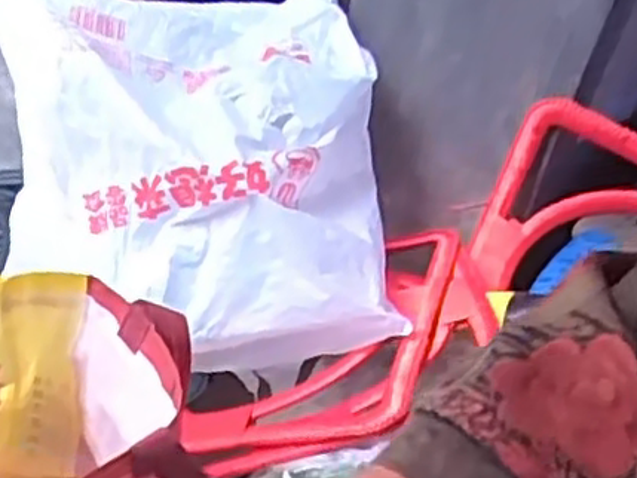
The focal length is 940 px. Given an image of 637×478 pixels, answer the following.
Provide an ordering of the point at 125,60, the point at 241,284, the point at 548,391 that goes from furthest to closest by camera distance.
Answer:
the point at 125,60
the point at 241,284
the point at 548,391

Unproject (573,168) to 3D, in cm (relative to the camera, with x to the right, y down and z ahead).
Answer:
(20.9, -5.8, 83.0)

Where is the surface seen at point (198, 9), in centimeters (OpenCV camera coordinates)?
(-11.5, -21.6, 89.1)

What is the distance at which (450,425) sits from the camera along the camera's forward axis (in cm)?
32.7

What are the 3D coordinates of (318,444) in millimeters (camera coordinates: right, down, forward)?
(-1, 152, 696)

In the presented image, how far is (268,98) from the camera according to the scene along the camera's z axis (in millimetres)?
806

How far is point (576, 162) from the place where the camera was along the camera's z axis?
826 mm

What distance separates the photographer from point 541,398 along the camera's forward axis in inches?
13.11

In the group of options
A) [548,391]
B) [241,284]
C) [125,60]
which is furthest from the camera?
[125,60]

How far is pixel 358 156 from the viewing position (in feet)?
2.937

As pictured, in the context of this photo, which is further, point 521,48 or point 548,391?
point 521,48

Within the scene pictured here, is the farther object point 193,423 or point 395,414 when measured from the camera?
point 193,423

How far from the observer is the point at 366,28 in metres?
0.874

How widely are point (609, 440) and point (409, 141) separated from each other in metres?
0.615

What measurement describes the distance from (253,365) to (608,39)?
0.378m

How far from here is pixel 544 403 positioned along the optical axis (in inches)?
13.07

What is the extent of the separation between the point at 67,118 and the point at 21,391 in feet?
0.776

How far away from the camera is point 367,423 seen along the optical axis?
0.696 m

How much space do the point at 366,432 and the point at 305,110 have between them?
0.916 ft

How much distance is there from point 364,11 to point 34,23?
0.292 meters

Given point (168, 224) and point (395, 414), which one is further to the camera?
point (168, 224)

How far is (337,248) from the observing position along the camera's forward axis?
76.2 centimetres

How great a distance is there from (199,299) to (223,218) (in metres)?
0.068
